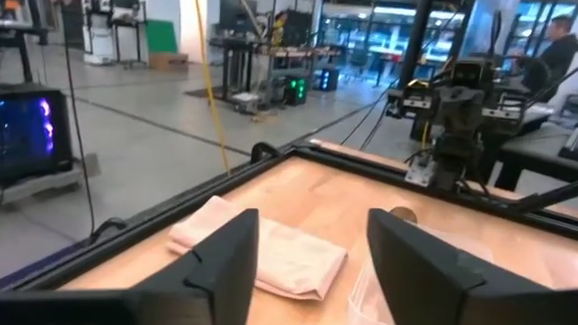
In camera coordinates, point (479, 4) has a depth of 1.01 metres.
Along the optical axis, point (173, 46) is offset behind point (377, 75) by 0.99 metres.
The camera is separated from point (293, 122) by 3.99 metres.
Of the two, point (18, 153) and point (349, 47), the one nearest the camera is point (18, 153).
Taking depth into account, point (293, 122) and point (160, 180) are 2.07 metres apart.
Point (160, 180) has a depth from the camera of 2.27 metres.
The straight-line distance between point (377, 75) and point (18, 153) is 4.48 metres.
